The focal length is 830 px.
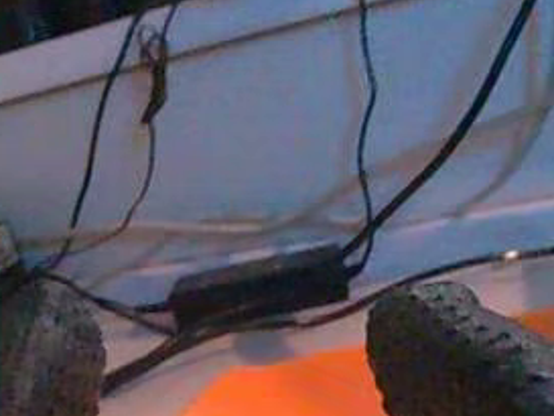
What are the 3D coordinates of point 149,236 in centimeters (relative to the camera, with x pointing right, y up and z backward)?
(-10.7, -2.4, -67.6)

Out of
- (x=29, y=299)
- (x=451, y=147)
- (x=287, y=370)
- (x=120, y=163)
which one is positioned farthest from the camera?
(x=120, y=163)

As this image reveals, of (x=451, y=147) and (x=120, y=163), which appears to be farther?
(x=120, y=163)

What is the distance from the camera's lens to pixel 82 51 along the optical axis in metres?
0.640

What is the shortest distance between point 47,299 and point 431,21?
0.536 metres

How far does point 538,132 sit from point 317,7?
0.179 m

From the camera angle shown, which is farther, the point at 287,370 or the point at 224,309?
the point at 224,309

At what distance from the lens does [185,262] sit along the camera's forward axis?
0.673m

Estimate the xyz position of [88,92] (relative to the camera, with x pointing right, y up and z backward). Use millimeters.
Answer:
(-153, 93, -660)

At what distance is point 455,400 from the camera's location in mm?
84

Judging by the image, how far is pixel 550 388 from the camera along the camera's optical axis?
7.3 centimetres

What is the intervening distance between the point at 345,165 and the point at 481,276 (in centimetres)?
12.7

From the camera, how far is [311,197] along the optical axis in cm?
63.9

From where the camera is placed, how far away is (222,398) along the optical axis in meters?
0.312

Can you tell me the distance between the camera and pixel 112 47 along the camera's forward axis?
0.632 meters

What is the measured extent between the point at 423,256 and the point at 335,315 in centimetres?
9.7

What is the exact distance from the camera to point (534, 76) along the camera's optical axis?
0.598m

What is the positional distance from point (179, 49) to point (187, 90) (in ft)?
0.108

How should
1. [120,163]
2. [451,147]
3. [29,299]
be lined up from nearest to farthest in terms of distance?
[29,299] → [451,147] → [120,163]

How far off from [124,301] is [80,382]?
1.940 feet

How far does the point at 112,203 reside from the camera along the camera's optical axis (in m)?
0.682

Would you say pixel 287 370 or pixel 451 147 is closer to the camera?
pixel 287 370

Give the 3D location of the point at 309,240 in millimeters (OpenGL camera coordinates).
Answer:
(23, -26, -643)
